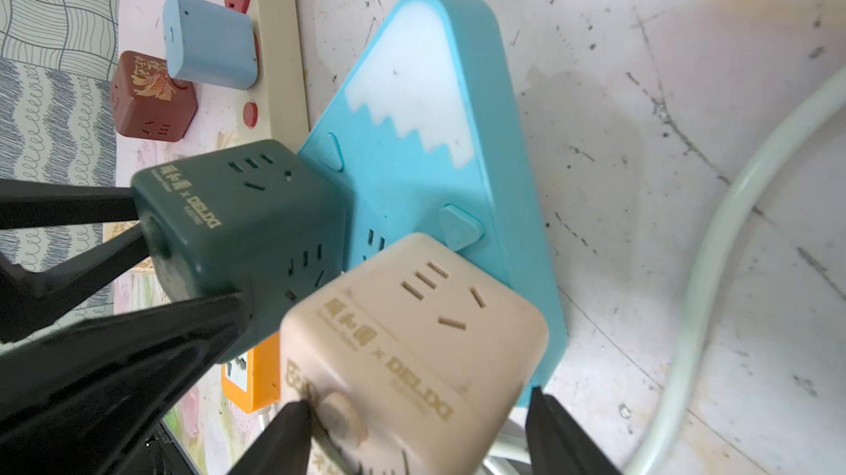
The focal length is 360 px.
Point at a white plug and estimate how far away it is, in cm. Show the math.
Pixel: (415, 345)
Edges: (282, 320), (492, 442)
Size in the image = √((492 - 282)² + (442 - 320)²) = 243 px
True size ≈ 5.5 cm
Depth = focal length × true size / size in the image = 360 × 5.5 / 243 = 8.1 cm
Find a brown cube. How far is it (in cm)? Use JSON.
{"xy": [153, 99], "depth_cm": 33.3}
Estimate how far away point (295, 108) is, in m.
0.240
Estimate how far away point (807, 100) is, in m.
0.100
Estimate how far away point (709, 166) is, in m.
0.116
